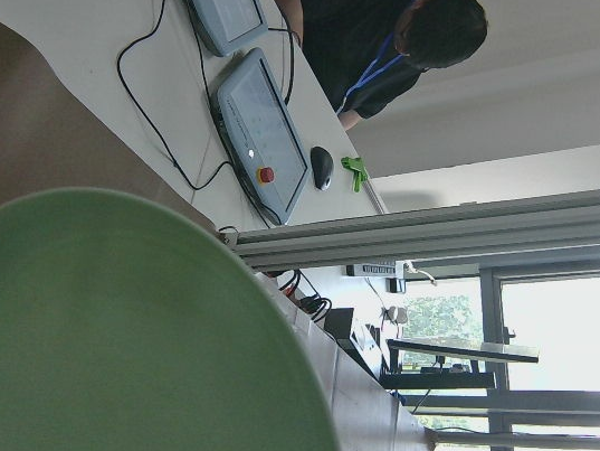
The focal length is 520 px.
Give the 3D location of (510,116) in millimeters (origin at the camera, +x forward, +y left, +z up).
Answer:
(2403, -979, 506)

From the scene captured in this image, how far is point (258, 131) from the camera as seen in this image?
0.987 metres

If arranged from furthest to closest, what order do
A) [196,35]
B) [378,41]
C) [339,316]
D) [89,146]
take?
[378,41] > [339,316] > [196,35] > [89,146]

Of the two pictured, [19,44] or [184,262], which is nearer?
[184,262]

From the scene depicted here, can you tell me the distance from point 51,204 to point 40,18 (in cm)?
49.8

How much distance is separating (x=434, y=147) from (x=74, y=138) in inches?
88.20

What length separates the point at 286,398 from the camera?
0.673 ft

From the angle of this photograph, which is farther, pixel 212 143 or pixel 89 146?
pixel 212 143

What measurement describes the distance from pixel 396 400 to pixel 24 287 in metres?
1.241

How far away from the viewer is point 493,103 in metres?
2.472

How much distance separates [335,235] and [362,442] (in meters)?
0.645

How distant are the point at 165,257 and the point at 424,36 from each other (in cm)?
133.3

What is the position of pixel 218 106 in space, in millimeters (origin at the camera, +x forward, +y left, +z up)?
(884, 139, 202)

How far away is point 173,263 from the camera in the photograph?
0.211 m

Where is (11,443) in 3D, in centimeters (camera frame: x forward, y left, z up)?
(19.3, 10.6, -8.0)

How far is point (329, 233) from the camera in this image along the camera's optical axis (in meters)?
0.629

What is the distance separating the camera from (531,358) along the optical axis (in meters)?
1.077

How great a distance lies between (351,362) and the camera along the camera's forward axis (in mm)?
1076

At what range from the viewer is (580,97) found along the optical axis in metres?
2.275

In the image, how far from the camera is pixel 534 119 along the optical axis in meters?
2.340

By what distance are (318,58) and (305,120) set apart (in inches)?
14.35

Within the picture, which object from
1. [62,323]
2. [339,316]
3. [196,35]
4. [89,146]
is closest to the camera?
[62,323]

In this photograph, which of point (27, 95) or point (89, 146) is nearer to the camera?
point (27, 95)
